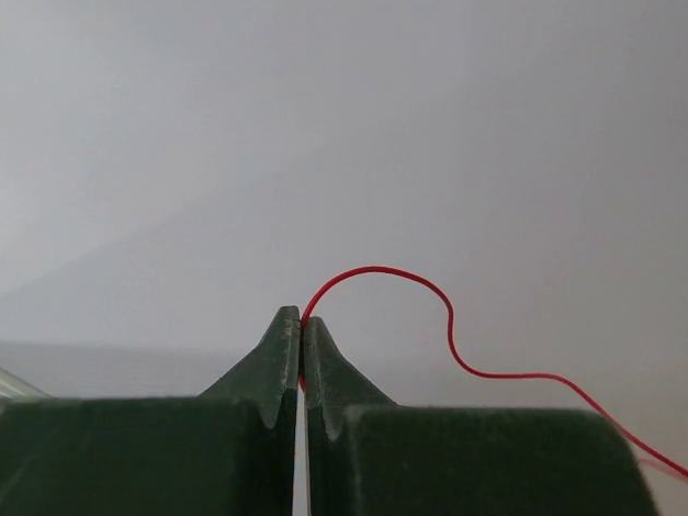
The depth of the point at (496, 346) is 48.9 cm.
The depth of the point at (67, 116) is 42.6 cm.
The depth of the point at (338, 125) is 41.8 cm.
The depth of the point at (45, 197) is 45.7 cm.
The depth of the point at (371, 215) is 44.7 cm.
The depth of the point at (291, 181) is 43.9 cm.
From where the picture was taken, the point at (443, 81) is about 40.1 cm away.
